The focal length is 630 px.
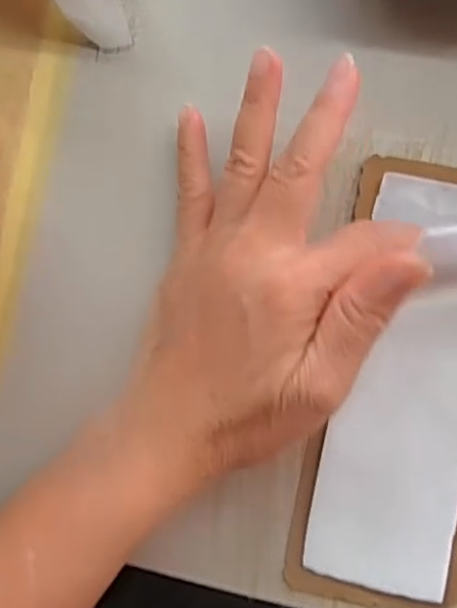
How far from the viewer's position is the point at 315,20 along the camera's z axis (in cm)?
28.1

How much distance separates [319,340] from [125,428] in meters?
0.083

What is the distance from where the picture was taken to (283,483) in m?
0.292

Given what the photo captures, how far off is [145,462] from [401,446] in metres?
0.116

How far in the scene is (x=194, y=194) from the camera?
27.1cm

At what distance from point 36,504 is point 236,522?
9.1cm

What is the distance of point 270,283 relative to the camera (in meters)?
0.232

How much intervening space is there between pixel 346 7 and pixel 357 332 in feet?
0.507

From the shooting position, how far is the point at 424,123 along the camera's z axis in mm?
282

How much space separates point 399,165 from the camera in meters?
0.282

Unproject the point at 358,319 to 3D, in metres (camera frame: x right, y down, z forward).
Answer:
(0.046, 0.005, 0.229)

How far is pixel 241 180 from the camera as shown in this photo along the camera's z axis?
0.253 meters

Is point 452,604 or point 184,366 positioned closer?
point 184,366

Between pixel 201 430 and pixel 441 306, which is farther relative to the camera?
pixel 441 306

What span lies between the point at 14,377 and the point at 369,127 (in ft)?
0.652

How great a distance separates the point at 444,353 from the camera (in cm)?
28.3

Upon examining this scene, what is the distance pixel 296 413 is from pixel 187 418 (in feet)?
0.133

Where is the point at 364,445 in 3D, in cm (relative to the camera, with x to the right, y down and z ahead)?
(5.9, 6.1, 28.7)

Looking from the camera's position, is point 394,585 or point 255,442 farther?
point 394,585

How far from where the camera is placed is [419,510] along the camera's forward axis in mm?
288

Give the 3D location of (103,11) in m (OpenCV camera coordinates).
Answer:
(-0.056, -0.131, 0.267)
